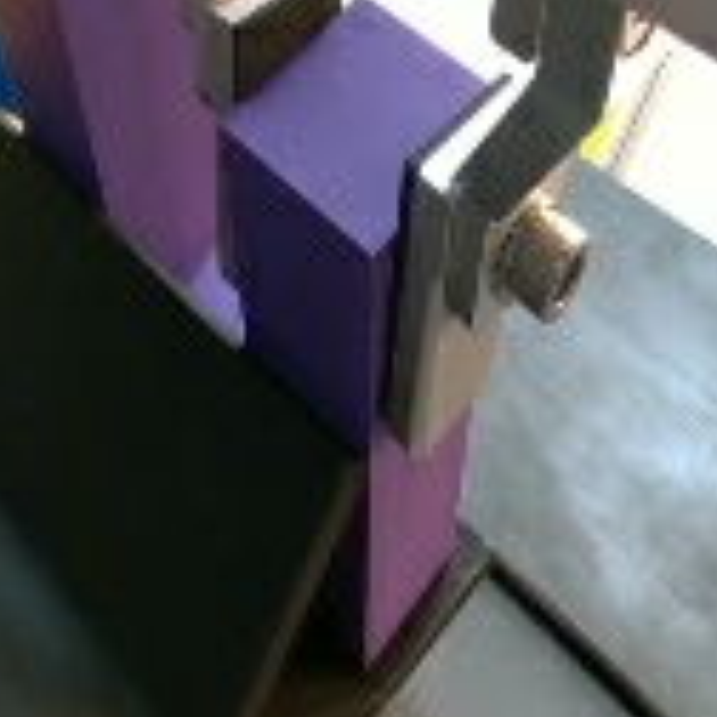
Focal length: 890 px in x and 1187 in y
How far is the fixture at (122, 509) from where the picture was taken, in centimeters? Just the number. 15.8
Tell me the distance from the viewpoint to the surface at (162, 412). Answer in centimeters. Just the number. 15.6
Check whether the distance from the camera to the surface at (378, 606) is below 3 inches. No
